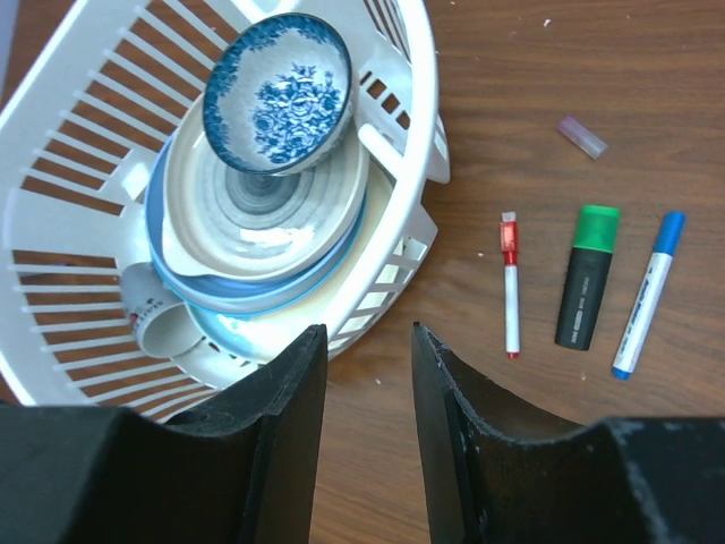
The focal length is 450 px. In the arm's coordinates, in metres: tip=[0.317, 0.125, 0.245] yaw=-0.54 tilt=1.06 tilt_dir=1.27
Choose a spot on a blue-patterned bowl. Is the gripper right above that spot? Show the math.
Blue-patterned bowl: at (278, 96)
Spot straight below the gripper: (482, 337)
Gap right in the image: about -0.140 m
Gap up in the image: about 0.191 m
Image right, in the arm's axes = (cos(yaw), sin(yaw)) = (cos(-0.54), sin(-0.54)) = (0.858, -0.514)
Image up, in the arm's axes = (-sin(yaw), cos(yaw)) = (0.514, 0.858)
Move = gap right * image right + gap up * image up = -0.140 * (0.858, -0.514) + 0.191 * (0.514, 0.858) = (-0.022, 0.236) m
Goal = tip + move = (0.317, 0.125) + (-0.022, 0.236) = (0.295, 0.361) m
Distance to move = sqrt((-0.022)^2 + 0.236^2) = 0.237 m
Lined up (within 0.02 m)? 0.237 >= 0.02, so no
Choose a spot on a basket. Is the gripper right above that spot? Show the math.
Basket: at (125, 65)
Spot straight below the gripper: (482, 337)
Gap right in the image: about -0.271 m
Gap up in the image: about 0.230 m
Image right, in the arm's axes = (cos(yaw), sin(yaw)) = (cos(-0.54), sin(-0.54)) = (0.858, -0.514)
Image up, in the arm's axes = (-sin(yaw), cos(yaw)) = (0.514, 0.858)
Move = gap right * image right + gap up * image up = -0.271 * (0.858, -0.514) + 0.230 * (0.514, 0.858) = (-0.114, 0.337) m
Goal = tip + move = (0.317, 0.125) + (-0.114, 0.337) = (0.203, 0.462) m
Distance to move = sqrt((-0.114)^2 + 0.337^2) = 0.356 m
Lined up (within 0.02 m)? 0.356 >= 0.02, so no
